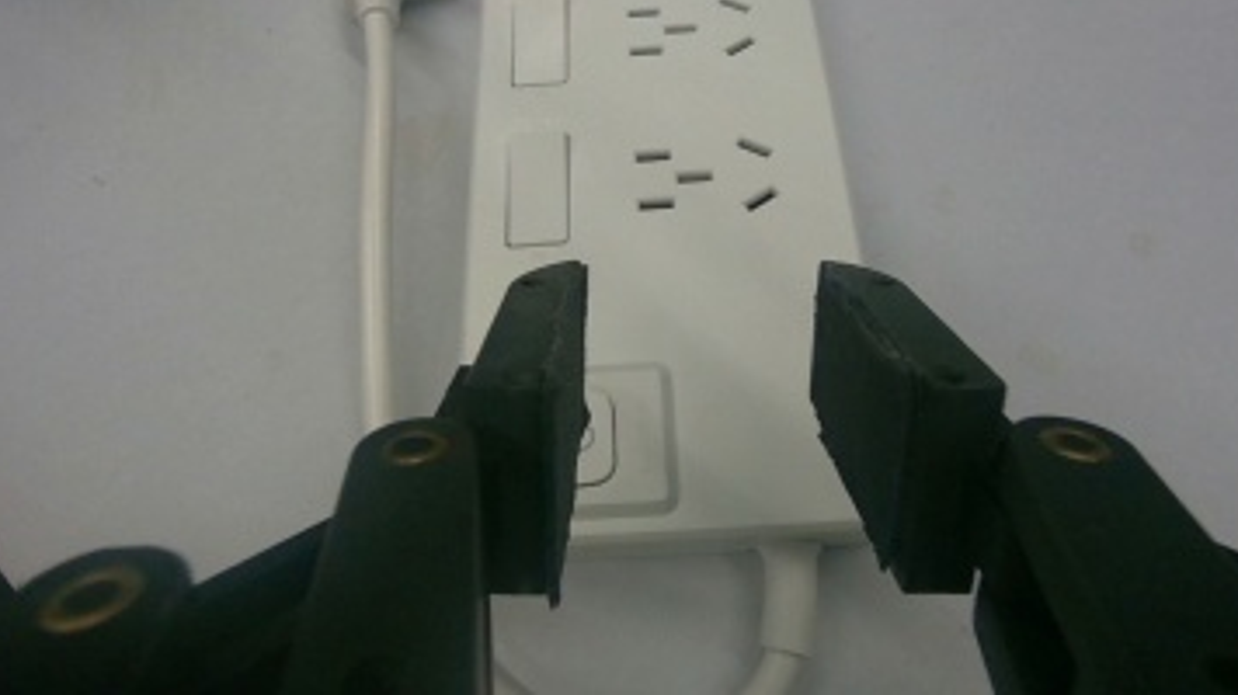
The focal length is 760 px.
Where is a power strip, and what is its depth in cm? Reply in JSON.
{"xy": [665, 123], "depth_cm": 17.5}
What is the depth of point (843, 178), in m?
0.167
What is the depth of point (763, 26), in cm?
18.7
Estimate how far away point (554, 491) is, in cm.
7.5
